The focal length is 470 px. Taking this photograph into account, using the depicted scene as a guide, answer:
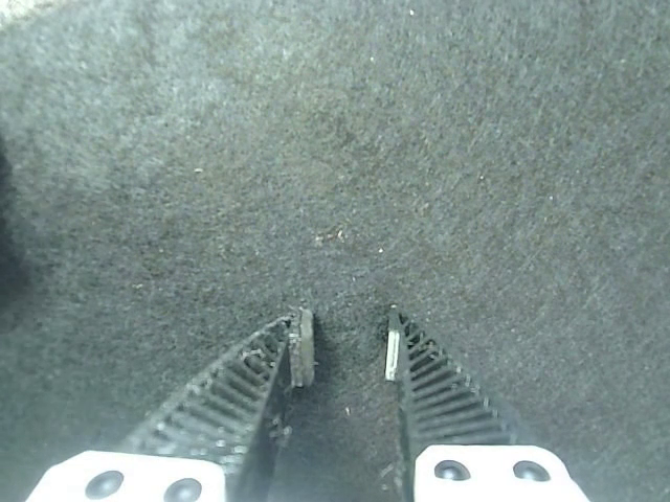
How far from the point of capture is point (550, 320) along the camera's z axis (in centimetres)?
14.3

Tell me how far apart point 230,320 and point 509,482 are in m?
0.090

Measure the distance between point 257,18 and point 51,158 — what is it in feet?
0.231

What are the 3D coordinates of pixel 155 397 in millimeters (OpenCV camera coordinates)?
(-54, 47, 147)

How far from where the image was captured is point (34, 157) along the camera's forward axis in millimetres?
136

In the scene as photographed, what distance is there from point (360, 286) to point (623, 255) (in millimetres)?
77

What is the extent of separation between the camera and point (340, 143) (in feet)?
0.455

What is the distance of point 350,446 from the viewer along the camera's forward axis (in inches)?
5.80

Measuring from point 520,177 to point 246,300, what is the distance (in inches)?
3.48

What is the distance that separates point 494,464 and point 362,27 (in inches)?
4.35

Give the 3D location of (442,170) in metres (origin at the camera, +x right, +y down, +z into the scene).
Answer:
(0.033, -0.021, 0.137)

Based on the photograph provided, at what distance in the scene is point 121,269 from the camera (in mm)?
141

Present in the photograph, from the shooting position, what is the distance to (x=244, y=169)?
13.9cm

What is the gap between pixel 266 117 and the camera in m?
0.137

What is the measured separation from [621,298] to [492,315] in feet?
0.121

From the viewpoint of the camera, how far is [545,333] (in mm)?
143

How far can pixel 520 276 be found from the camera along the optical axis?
141mm

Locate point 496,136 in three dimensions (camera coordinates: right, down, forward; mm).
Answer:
(48, -31, 136)
